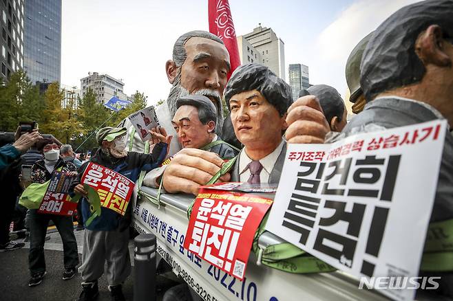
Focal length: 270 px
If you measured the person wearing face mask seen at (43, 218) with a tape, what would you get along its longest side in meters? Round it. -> ~1.6 m
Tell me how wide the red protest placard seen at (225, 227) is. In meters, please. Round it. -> ~0.3 m
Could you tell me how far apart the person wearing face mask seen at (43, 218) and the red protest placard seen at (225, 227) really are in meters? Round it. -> ~2.8 m
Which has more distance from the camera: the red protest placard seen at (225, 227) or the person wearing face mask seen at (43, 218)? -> the person wearing face mask
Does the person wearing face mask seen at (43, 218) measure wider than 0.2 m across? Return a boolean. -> true
